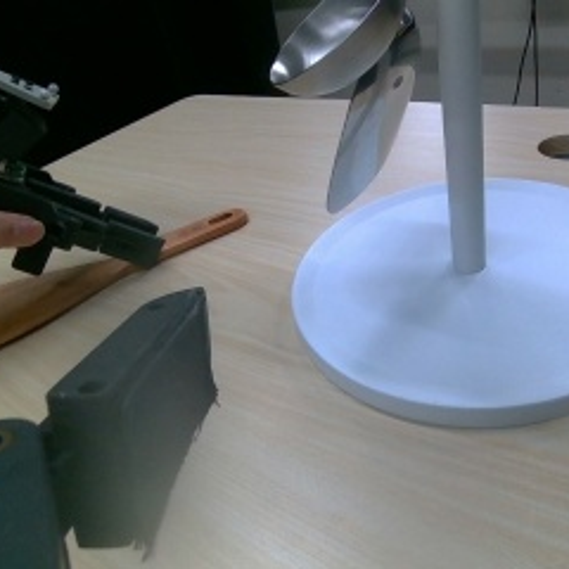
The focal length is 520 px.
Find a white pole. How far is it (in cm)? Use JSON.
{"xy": [458, 43], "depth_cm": 21.6}
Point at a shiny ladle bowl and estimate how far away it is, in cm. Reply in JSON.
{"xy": [356, 32], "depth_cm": 18.1}
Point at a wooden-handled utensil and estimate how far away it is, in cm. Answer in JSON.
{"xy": [10, 309], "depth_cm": 33.9}
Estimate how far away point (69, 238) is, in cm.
31.2
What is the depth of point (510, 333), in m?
0.244
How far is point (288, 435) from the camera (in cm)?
23.2
